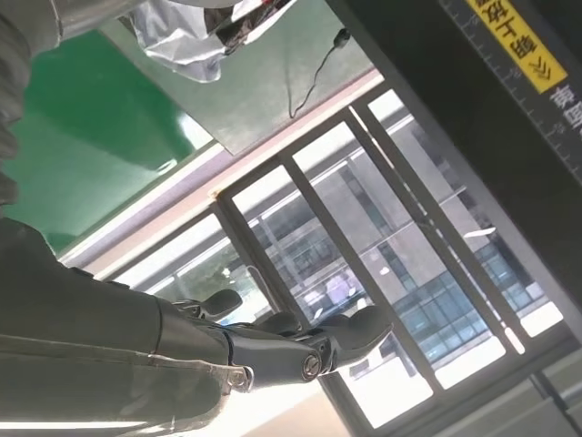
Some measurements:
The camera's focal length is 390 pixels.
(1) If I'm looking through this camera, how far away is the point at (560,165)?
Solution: 24.0 cm
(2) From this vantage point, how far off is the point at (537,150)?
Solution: 24.2 cm
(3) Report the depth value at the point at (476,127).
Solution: 24.9 cm
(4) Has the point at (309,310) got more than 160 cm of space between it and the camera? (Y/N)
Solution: Y
